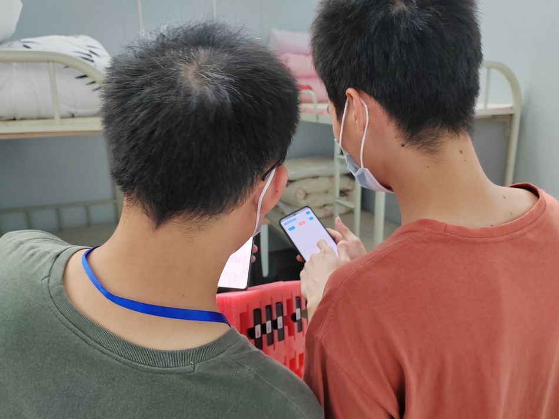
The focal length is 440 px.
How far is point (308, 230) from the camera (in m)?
0.87
